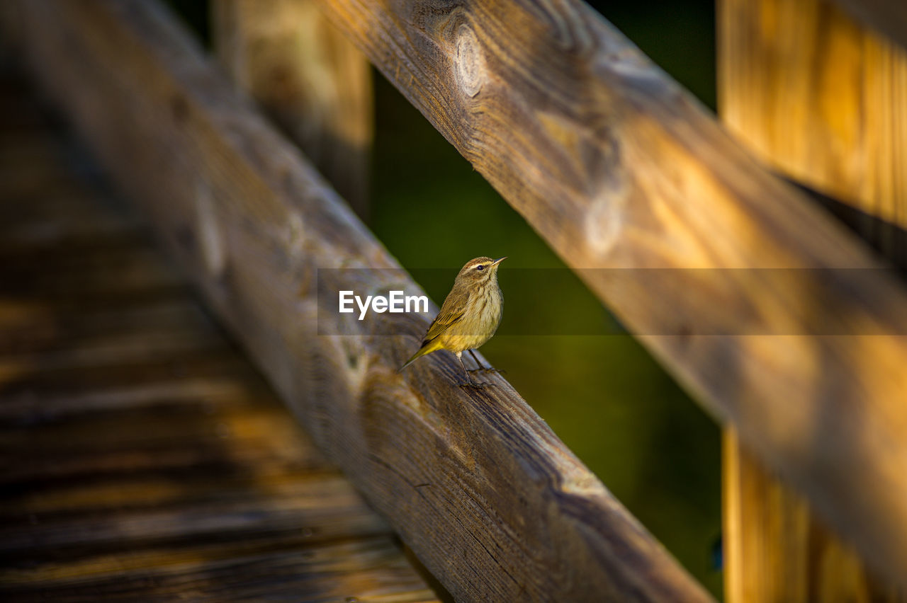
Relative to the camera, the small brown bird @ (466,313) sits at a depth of 4.1 ft.
